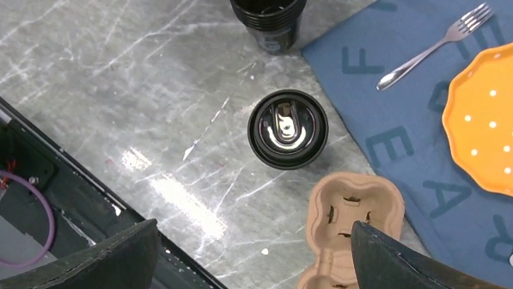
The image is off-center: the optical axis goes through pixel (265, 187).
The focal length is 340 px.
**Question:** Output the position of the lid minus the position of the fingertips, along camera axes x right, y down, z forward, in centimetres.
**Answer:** (3.0, -8.2, 21.3)

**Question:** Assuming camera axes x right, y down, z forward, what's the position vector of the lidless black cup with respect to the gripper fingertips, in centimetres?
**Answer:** (1.1, -25.1, 27.9)

